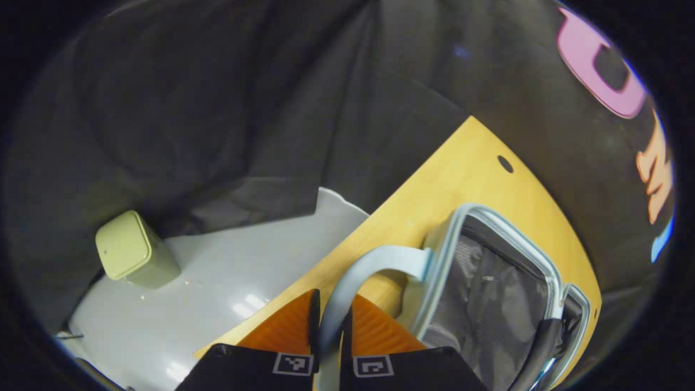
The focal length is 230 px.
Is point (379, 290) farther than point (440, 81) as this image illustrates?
No

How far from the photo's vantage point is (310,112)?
1.980 ft

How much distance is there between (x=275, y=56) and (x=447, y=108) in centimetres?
45.1

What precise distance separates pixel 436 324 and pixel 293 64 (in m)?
0.593

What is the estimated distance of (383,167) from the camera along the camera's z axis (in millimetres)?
821

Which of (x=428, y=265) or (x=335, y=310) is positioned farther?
(x=428, y=265)

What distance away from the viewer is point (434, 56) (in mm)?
438

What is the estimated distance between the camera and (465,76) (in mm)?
431

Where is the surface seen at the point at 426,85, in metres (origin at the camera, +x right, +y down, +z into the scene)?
(0.213, -0.333, 0.513)

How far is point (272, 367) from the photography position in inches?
2.05

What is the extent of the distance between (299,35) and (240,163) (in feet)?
1.441

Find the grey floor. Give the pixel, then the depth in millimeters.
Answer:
[223,304], 684 millimeters

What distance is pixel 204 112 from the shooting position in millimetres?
396

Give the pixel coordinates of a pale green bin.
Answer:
(133, 248)

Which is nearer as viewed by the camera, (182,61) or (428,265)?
(428,265)

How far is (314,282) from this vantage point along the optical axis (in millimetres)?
171

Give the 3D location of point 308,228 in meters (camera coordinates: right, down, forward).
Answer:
(-0.169, 0.164, 0.972)

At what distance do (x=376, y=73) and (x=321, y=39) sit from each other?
20.5 cm

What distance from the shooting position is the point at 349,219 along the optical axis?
3.443ft
